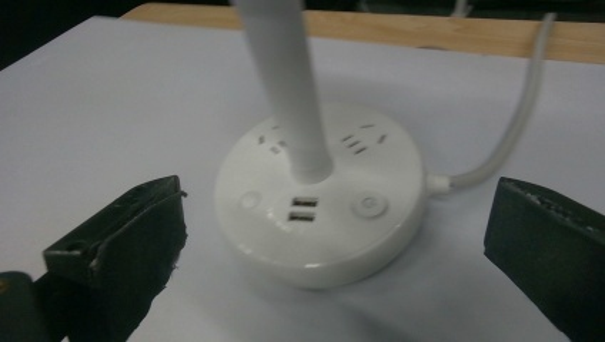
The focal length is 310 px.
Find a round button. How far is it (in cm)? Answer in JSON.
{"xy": [370, 203], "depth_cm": 14.8}
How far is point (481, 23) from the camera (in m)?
0.314
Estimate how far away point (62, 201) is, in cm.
23.9
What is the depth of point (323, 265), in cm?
13.6
